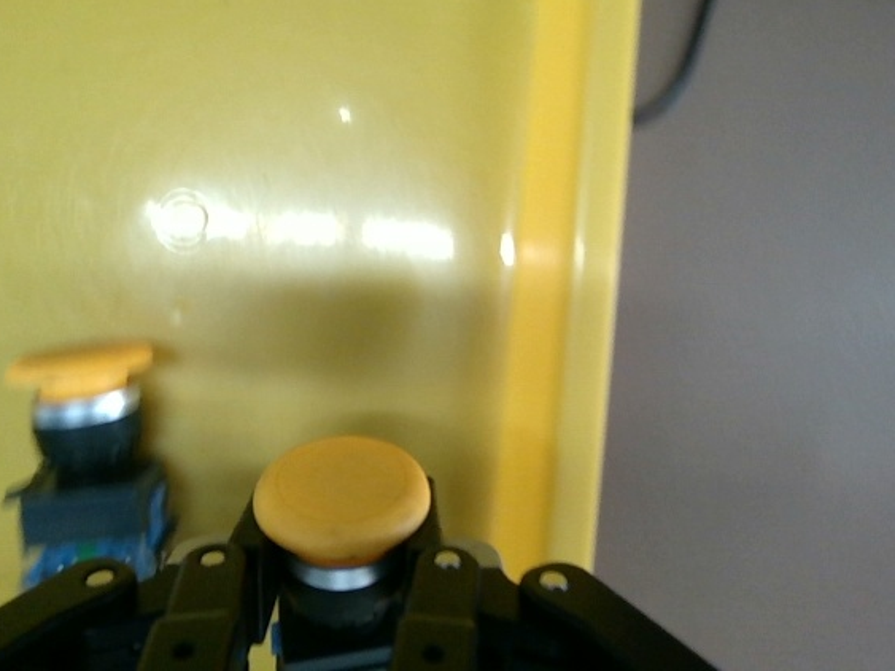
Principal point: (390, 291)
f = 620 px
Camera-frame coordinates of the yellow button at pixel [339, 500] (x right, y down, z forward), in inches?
[-0.4, 1.7, 5.1]

